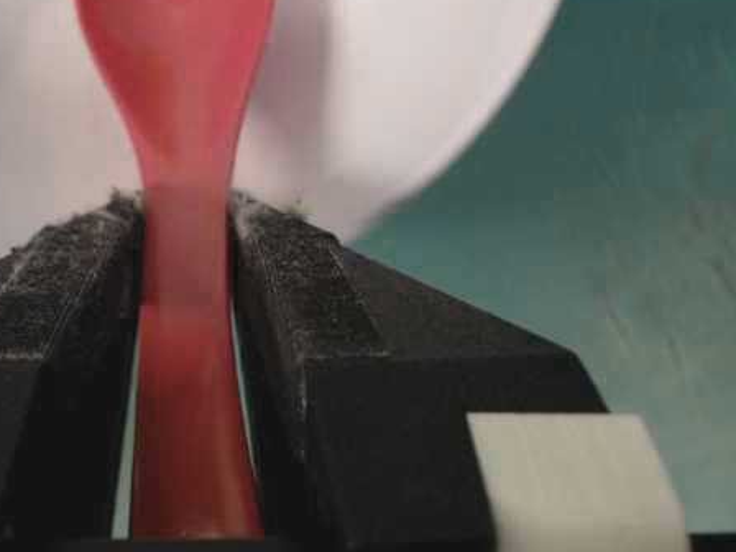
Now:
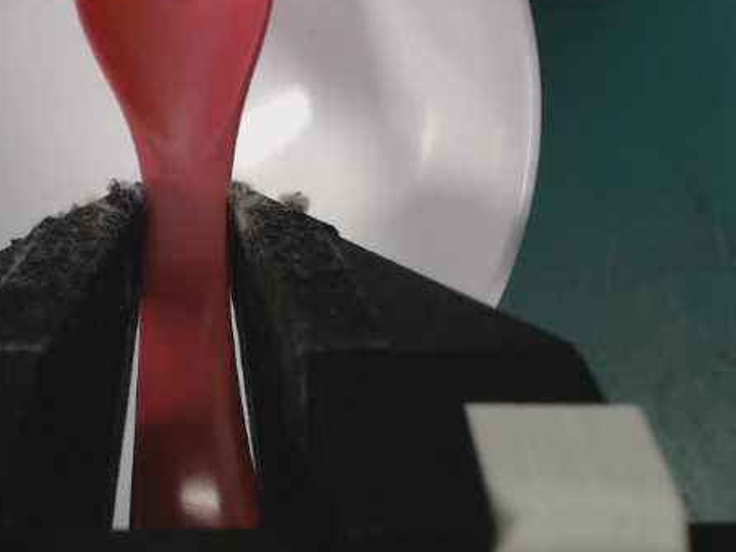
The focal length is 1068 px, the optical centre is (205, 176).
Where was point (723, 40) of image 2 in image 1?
out of view
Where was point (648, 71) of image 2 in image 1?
out of view
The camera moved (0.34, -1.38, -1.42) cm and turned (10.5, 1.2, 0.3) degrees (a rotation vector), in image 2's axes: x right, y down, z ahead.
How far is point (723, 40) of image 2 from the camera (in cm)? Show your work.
Same point in image 1: out of view, so can't triangulate
Estimated depth ≈ 22.7 cm
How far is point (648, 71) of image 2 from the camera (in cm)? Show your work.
Same point in image 1: out of view, so can't triangulate
Estimated depth ≈ 23.0 cm
